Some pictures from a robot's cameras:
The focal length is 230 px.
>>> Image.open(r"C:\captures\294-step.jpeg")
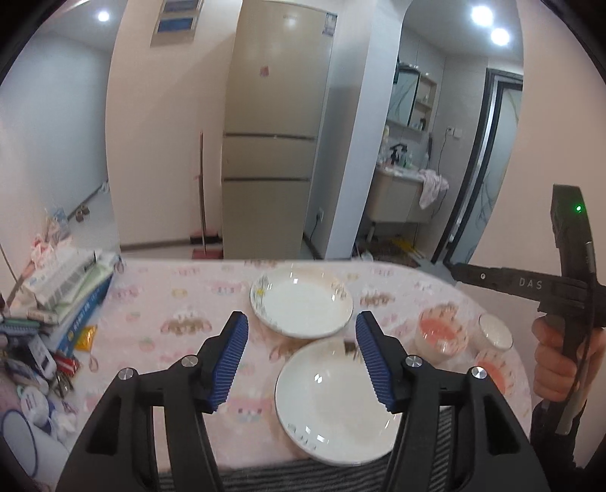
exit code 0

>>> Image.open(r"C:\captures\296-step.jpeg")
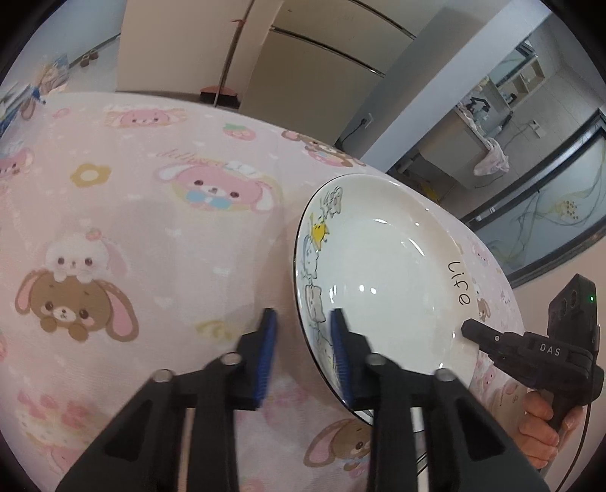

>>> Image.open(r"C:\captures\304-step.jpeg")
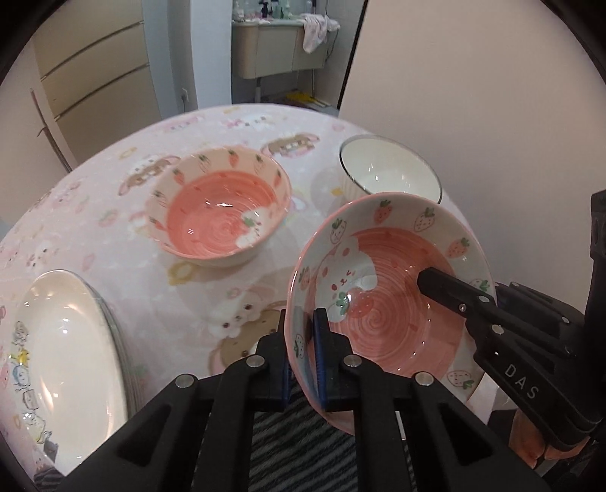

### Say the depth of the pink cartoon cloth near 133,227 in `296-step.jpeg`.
Roughly 11.2 cm.

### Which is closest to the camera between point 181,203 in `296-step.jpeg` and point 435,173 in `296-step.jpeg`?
Point 181,203 in `296-step.jpeg`.

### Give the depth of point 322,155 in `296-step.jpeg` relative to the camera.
Roughly 21.8 cm.

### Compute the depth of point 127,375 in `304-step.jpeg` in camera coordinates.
Roughly 11.7 cm.

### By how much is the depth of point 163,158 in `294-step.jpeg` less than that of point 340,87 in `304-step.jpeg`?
27.9 cm.

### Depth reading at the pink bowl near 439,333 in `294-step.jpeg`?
Roughly 41.4 cm.

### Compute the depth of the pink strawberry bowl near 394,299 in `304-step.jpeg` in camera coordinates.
Roughly 14.9 cm.

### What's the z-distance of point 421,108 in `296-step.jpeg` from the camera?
Roughly 93.2 cm.

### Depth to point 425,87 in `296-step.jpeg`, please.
Roughly 81.4 cm.

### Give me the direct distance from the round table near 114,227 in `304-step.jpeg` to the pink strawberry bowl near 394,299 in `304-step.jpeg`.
Roughly 30.0 cm.

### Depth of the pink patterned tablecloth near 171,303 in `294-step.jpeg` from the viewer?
Roughly 40.8 cm.

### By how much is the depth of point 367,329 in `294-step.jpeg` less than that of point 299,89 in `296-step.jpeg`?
70.5 cm.

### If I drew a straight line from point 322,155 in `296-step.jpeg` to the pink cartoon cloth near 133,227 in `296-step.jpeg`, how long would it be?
Roughly 18.1 cm.

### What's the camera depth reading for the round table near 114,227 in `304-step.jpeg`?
Roughly 20.8 cm.

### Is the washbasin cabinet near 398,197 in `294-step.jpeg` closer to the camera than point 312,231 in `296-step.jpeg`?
No.

